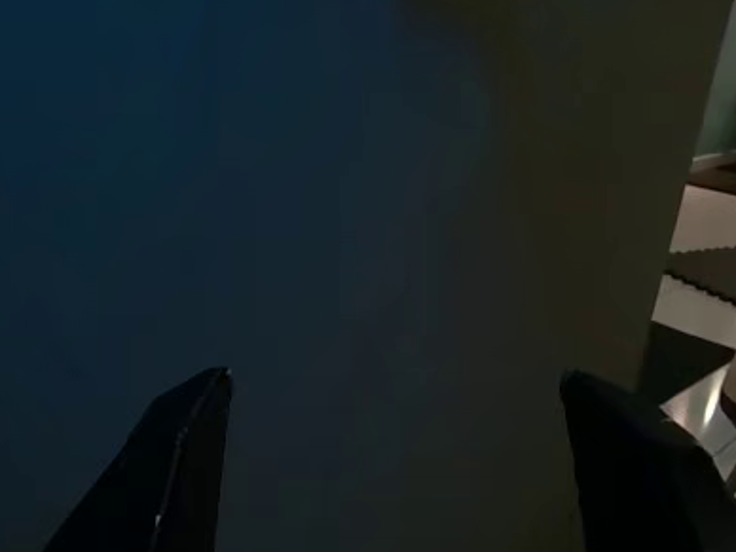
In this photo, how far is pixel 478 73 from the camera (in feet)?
0.855

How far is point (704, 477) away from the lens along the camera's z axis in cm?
7.8

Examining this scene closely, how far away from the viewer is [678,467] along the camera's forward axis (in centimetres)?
7.9

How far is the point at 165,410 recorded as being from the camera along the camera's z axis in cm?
9.1

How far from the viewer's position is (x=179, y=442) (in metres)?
0.083

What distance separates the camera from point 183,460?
8.1 centimetres

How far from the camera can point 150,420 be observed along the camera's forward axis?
0.089 metres
